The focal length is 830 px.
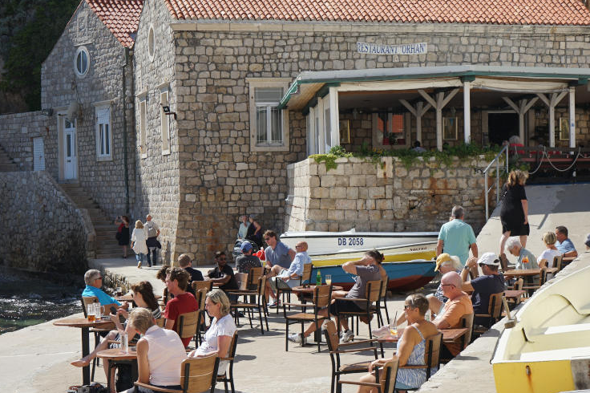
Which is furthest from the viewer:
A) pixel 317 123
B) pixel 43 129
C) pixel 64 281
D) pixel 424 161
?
pixel 43 129

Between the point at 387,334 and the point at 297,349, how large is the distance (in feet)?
9.23

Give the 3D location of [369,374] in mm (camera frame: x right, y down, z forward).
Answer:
(617, 1463, 6809)

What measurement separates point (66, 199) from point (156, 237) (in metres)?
5.50

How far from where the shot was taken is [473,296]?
8.95 metres

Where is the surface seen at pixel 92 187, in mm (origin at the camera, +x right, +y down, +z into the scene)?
(-6795, -305, 28144)

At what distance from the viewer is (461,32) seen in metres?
22.2

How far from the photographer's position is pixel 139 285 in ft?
25.1

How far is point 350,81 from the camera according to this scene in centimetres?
1785

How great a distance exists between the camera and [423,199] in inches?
680

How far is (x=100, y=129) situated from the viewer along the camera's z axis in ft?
91.4

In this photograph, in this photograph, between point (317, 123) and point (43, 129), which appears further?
point (43, 129)

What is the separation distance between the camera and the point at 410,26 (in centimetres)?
2194

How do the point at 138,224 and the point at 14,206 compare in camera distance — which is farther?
the point at 14,206

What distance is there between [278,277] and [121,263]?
11873 millimetres

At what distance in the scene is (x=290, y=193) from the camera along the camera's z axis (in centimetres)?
2110

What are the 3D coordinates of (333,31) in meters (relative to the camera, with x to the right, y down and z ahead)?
(0.99, -4.28, 21.76)

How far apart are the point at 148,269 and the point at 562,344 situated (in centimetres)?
1618

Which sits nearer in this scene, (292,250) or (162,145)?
(292,250)

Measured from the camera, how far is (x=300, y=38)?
2175 cm

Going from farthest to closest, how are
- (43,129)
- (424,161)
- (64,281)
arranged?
(43,129), (64,281), (424,161)

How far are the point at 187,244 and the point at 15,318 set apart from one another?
461 centimetres

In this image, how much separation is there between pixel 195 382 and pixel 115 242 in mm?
20373
